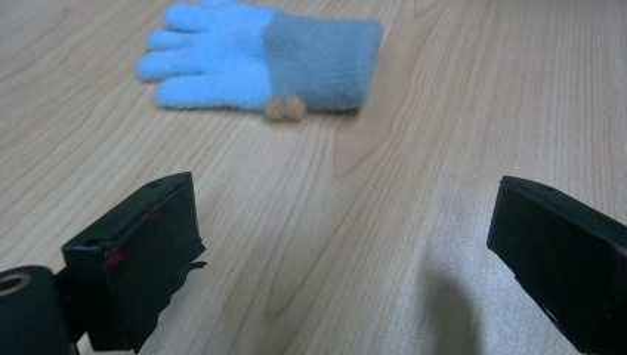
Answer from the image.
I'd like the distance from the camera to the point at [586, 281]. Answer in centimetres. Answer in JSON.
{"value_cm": 6.1}
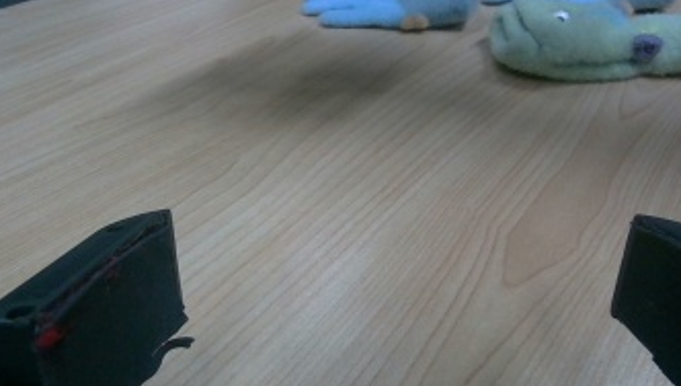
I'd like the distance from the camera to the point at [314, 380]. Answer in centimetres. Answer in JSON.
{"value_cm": 12.7}
